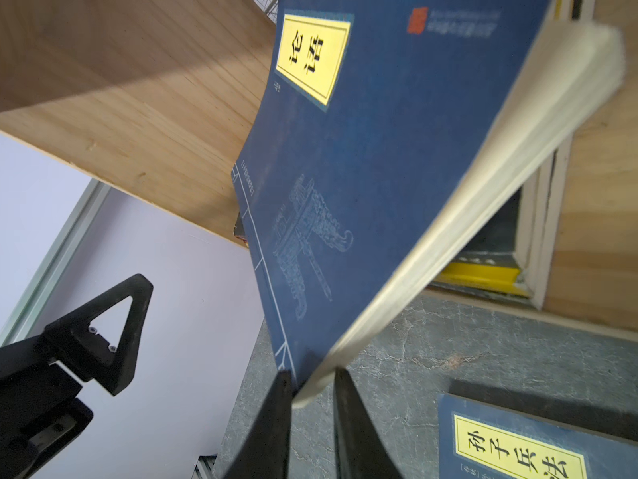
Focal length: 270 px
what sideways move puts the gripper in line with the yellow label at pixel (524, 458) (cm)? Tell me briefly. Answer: Looks like 17.7 cm right.
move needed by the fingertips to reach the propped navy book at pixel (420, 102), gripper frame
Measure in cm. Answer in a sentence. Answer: Travel 3.2 cm right, 8.4 cm up and 2.1 cm forward.
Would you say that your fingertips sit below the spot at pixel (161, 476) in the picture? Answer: No.
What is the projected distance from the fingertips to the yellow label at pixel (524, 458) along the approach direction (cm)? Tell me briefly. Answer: Estimated 5.5 cm.
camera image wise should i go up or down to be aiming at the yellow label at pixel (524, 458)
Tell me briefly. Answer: Down.
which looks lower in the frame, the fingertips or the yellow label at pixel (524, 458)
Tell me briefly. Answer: The yellow label at pixel (524, 458) is lower in the frame.
